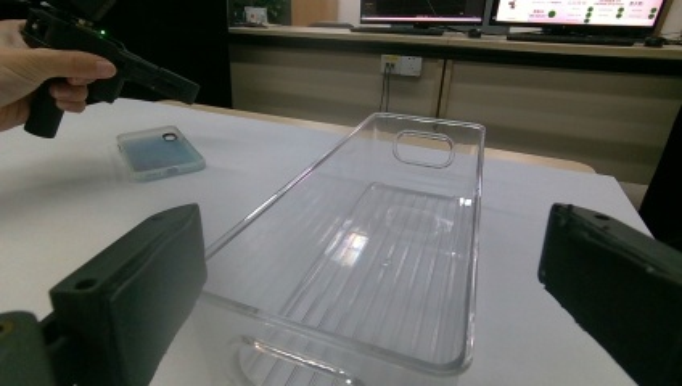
[request] Roughly how far is the tray at pixel <377, 242> from the surface at <295, 68> in the actual scene?
[reply] approximately 1516 mm
[request] The tray at pixel <377, 242> closer than 400 mm to the lens? (Y/N)
[reply] Y
[request] The surface at <444, 116> or the surface at <97, 20>: which one is farther away from the camera?
[reply] the surface at <444, 116>
[request] Is the surface at <583, 52> nearer to the camera than the surface at <668, 108>, or the other way round?
[reply] the surface at <583, 52>
[request] How far does the camera sit from the surface at <600, 356>?
[reply] approximately 184 mm
[request] is the camera less than 870 mm away from the surface at <295, 68>
(Y/N)
[reply] N
[request] Need depth of the surface at <385, 90> from the camera.
[reply] approximately 1552 mm
